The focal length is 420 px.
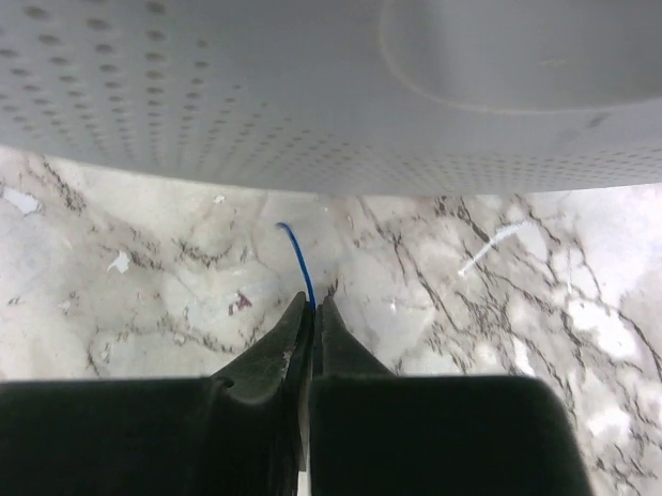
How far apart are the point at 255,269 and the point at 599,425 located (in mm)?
149

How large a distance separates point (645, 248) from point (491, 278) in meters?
0.059

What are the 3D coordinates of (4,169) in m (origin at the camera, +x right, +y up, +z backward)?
(-0.118, 0.028, -0.151)

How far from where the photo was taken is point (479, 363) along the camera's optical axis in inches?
6.28

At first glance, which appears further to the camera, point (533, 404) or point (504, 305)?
point (504, 305)

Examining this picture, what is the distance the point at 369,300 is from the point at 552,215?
0.074 metres

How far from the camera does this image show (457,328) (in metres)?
0.158

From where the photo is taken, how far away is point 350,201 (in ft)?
0.498

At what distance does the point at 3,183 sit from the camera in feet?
0.497

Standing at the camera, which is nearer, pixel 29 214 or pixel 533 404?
pixel 533 404

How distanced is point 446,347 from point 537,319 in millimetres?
36

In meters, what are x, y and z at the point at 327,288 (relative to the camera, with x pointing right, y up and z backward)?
(-0.001, -0.015, -0.156)

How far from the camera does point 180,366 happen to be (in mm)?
160

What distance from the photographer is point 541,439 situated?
0.097 ft

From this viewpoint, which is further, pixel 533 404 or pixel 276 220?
pixel 276 220

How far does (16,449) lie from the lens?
3.0 cm

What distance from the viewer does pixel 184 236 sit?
0.504 ft

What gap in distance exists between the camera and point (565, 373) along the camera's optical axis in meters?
0.160

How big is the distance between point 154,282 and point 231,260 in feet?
0.099

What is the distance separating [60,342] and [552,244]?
189 millimetres

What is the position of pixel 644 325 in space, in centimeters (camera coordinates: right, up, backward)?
(12.0, -3.0, -15.7)
